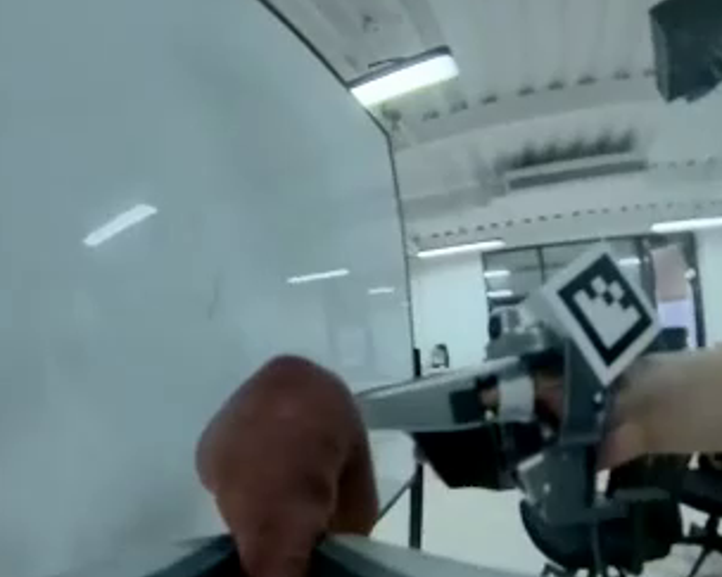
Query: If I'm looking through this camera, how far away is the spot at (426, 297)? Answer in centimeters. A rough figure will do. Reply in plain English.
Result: The z-distance from the camera to the spot at (426, 297) is 593 cm.
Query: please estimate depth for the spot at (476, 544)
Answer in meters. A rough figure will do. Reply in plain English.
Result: In camera coordinates, the spot at (476, 544) has a depth of 1.85 m.
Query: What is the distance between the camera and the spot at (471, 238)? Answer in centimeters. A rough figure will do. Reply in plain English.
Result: The distance between the lens and the spot at (471, 238) is 553 cm.
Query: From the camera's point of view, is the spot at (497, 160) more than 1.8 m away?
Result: Yes
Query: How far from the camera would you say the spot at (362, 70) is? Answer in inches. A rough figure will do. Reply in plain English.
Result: The distance between the lens and the spot at (362, 70) is 86 in.
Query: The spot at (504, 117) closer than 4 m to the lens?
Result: Yes
